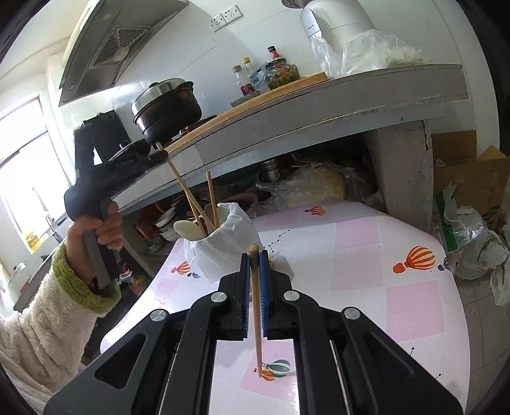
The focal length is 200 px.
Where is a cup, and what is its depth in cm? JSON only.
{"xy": [223, 246], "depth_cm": 30.1}
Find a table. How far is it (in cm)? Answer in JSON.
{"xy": [366, 255], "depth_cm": 31.6}
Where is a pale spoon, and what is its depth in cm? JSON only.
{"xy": [187, 229], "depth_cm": 32.1}
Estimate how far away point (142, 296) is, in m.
0.516
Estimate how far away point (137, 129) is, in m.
1.159
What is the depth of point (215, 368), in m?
0.250
